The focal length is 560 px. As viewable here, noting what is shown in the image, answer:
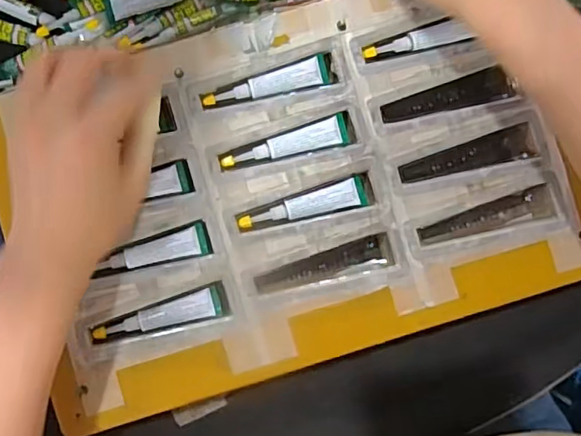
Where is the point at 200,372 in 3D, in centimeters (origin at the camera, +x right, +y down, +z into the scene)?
(-5.9, 10.0, 36.9)

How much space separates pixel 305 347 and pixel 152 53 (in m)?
0.216

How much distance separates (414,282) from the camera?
38.1 centimetres

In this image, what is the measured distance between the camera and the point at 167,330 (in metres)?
0.366

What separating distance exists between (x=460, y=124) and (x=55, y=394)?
1.039 ft

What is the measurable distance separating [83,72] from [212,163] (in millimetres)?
110

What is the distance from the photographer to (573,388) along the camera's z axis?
3.069 feet

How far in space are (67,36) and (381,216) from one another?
247 mm

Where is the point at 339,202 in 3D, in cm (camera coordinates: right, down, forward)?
(3.2, -1.1, 37.3)

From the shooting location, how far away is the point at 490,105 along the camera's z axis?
14.91 inches

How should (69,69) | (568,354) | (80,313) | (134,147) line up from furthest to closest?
(568,354)
(80,313)
(134,147)
(69,69)

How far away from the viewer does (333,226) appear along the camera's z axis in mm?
371

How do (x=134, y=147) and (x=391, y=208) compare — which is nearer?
(x=134, y=147)

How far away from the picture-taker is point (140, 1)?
1.193 ft

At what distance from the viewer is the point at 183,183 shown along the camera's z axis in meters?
0.361

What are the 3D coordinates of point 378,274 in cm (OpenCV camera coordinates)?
(5.6, 3.6, 37.5)

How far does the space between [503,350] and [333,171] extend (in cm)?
18.7

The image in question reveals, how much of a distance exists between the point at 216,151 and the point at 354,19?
0.127 m

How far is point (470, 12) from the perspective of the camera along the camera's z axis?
31.4cm

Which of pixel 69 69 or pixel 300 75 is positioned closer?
pixel 69 69

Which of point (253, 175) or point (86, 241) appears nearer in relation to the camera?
point (86, 241)

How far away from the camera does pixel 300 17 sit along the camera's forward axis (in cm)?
36.0

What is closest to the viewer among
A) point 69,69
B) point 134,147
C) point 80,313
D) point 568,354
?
point 69,69
